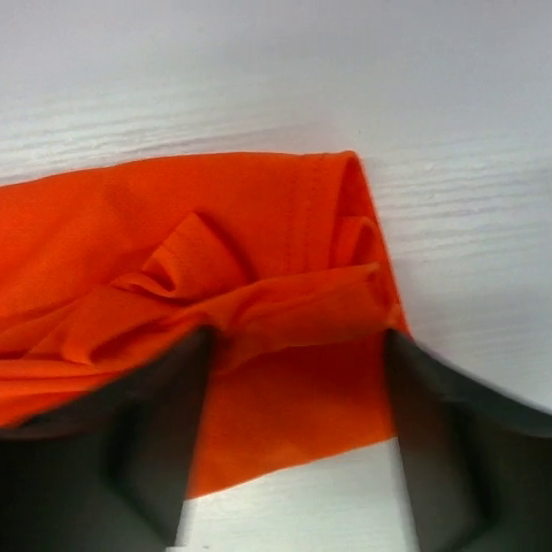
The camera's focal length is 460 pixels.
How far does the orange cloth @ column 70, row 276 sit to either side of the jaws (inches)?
Seen from the wrist camera, the orange cloth @ column 70, row 276 is offset from the fingertips by 3.1in to the left.
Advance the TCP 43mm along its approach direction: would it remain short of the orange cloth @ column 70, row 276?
Nope.
